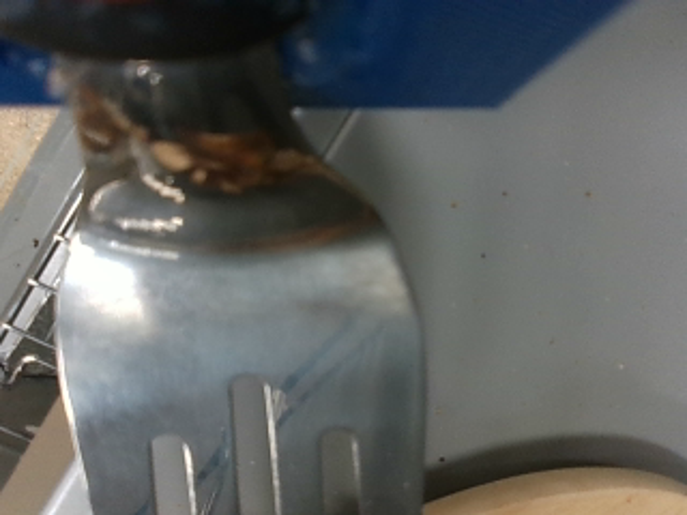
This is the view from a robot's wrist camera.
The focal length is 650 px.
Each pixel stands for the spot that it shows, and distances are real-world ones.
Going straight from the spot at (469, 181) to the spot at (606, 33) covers thirty-nine millimetres.
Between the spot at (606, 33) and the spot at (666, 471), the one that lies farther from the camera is the spot at (666, 471).
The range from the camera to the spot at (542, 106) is one hundred twenty-nine millimetres.
